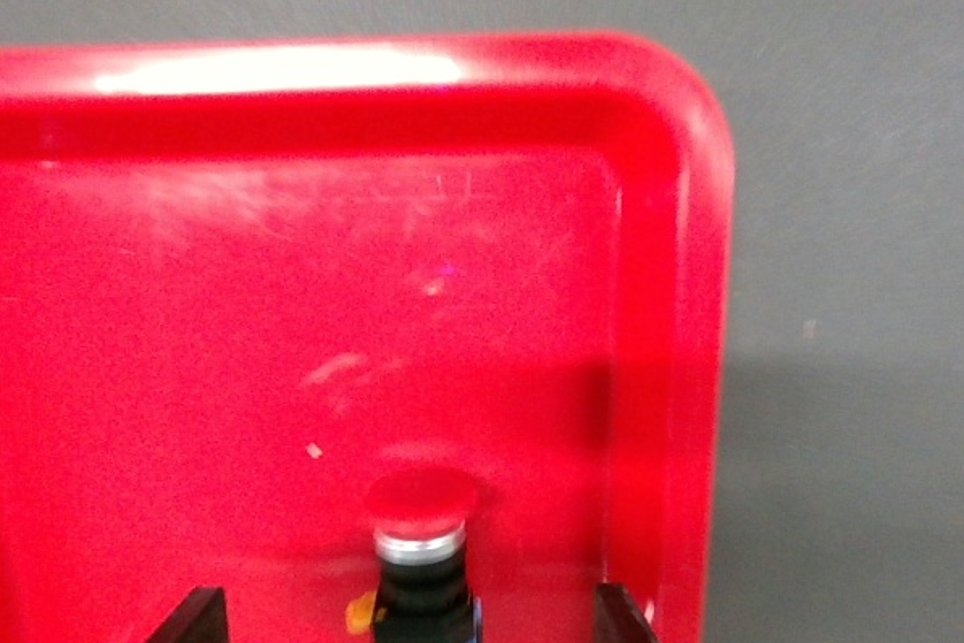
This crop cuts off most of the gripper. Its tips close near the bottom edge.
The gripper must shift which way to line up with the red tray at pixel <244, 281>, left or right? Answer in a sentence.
With respect to the fingers, the red tray at pixel <244, 281> is located on the left.

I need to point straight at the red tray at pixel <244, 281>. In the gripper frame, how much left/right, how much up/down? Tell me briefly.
Move 0.057 m to the left and 0.093 m up.

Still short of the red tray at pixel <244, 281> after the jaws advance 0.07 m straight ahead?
No

